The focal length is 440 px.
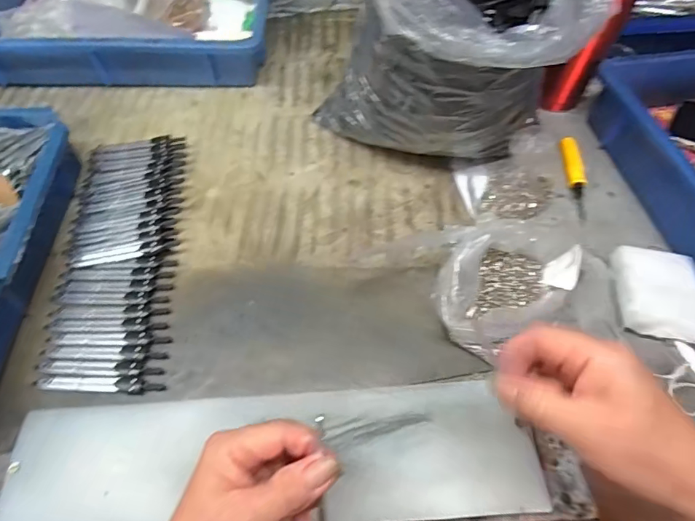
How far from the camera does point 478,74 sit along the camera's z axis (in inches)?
14.01

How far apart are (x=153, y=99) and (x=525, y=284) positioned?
49.6cm

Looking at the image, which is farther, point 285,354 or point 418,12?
point 285,354

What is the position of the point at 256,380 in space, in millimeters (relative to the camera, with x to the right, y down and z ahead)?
(-80, 103, 380)

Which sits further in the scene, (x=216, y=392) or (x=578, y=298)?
(x=578, y=298)

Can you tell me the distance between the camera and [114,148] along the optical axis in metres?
0.491

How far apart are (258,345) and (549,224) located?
316 mm

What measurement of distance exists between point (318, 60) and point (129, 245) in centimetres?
36.3

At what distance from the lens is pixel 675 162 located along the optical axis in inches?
17.19

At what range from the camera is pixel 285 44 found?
0.608 meters

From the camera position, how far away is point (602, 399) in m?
0.245

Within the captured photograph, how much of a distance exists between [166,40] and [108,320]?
338 millimetres

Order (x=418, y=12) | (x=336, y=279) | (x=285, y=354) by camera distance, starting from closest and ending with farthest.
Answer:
(x=418, y=12) → (x=285, y=354) → (x=336, y=279)

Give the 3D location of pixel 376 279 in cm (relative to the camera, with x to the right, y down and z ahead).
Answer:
(2.6, 1.7, 43.9)

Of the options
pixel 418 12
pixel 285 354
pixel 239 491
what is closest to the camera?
pixel 239 491

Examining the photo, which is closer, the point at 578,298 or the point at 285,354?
the point at 285,354

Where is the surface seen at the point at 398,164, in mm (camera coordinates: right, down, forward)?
(57, -112, 516)

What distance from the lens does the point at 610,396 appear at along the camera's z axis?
24.3 cm

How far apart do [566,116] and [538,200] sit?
163mm

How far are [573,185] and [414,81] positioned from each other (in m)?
0.223

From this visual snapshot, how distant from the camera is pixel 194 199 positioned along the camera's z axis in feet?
1.552

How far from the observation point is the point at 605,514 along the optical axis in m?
0.361

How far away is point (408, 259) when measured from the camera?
450 millimetres
